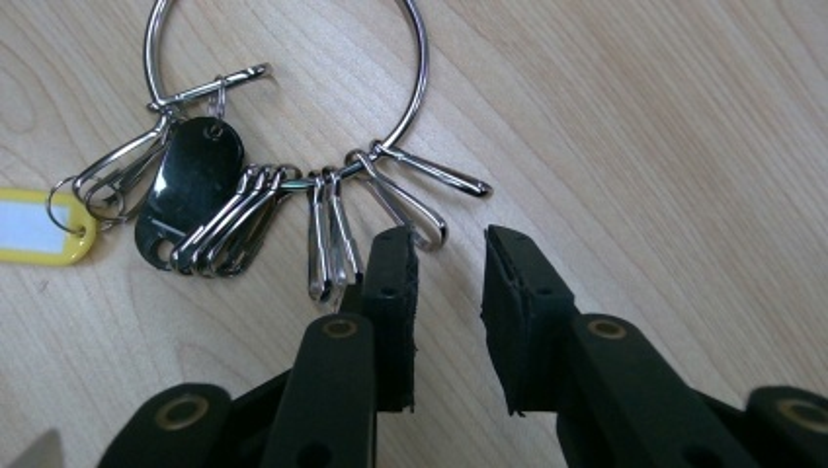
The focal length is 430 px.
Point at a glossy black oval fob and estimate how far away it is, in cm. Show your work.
Pixel: (196, 180)
Endpoints: (158, 265), (222, 121)
Apparent span = √((222 - 158)² + (265 - 121)²) = 158 px
True span ≈ 4.6 cm
Depth = focal length · true span / apparent span = 430 · 4.6 / 158 = 12.5 cm
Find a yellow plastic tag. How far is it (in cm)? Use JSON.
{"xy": [36, 242], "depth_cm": 12.0}
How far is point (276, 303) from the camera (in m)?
0.126
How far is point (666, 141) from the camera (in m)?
0.136
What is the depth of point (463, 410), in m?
0.128
